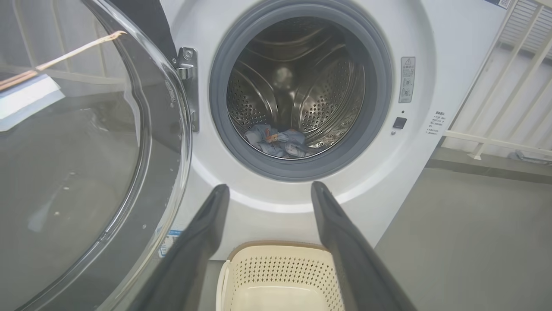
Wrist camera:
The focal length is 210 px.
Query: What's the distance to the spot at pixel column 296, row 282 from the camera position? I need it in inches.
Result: 22.6 in
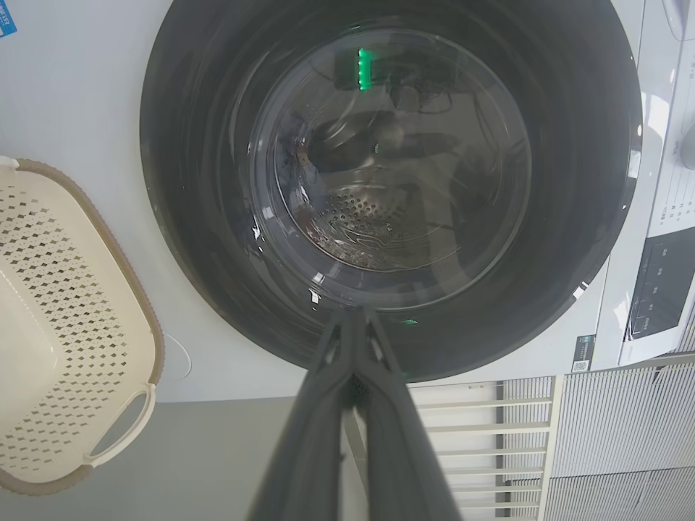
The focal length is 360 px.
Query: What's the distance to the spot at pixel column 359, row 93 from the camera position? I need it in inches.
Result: 14.7 in
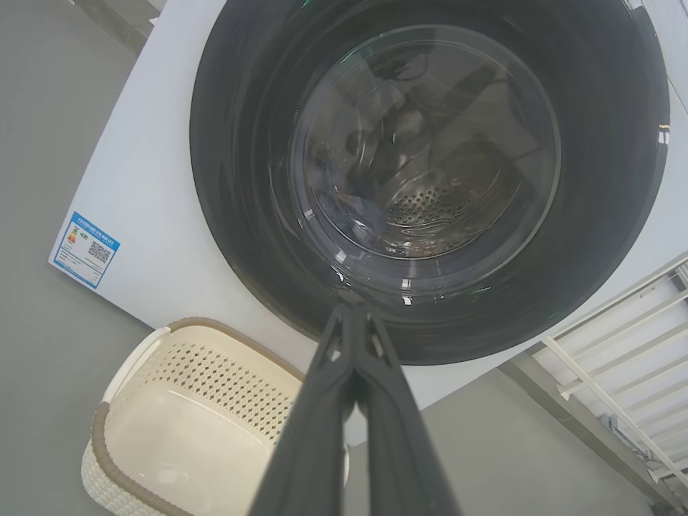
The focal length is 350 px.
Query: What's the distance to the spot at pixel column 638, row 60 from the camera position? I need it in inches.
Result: 11.3 in
